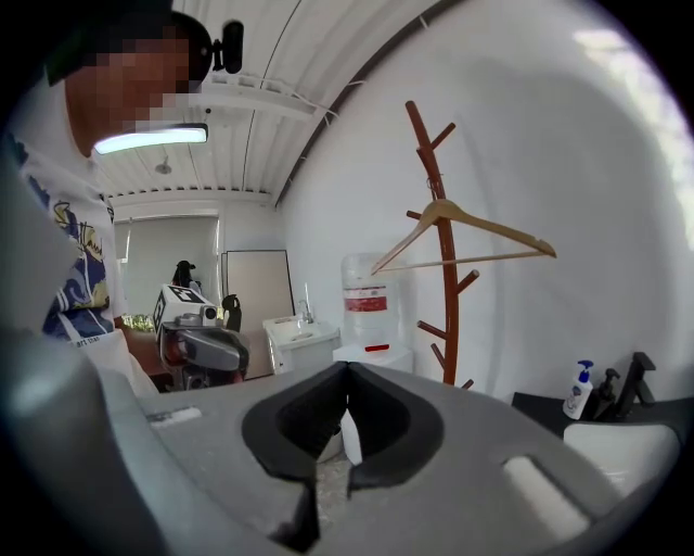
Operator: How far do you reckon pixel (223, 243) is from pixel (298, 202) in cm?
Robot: 147.2
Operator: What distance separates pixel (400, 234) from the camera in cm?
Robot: 74.9
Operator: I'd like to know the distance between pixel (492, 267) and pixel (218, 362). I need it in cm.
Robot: 69.2
